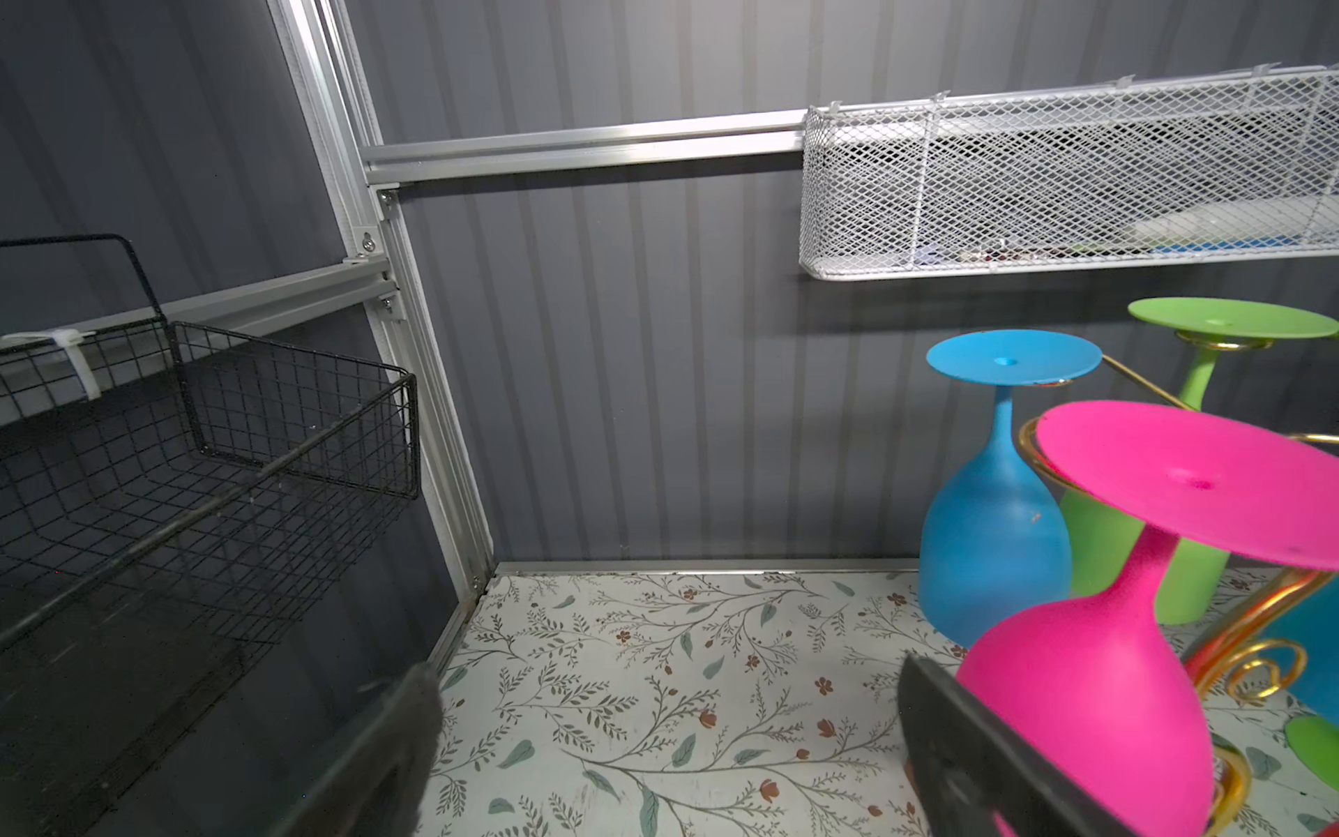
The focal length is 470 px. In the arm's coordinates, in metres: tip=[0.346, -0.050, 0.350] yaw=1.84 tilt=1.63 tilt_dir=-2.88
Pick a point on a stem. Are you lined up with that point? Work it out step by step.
Stem: pixel (1201, 370)
Going straight down, the gripper lands: below the image
Offset right in the image ~ 0.296 m
Offset up in the image ~ 0.178 m
Image right, in the arm's axes = (cos(yaw), sin(yaw)) = (cos(1.84), sin(1.84)) = (-0.266, 0.964)
Image up, in the arm's axes = (-sin(yaw), cos(yaw)) = (-0.964, -0.266)
Move = offset right * image right + offset up * image up = 0.296 * (-0.266, 0.964) + 0.178 * (-0.964, -0.266) = (-0.250, 0.238) m
New position = tip + move = (0.346, -0.050) + (-0.250, 0.238) = (0.096, 0.188) m
Length of the move = sqrt((-0.250)**2 + 0.238**2) = 0.345 m
Lined up (within 0.02 m)? 0.345 >= 0.02, so no
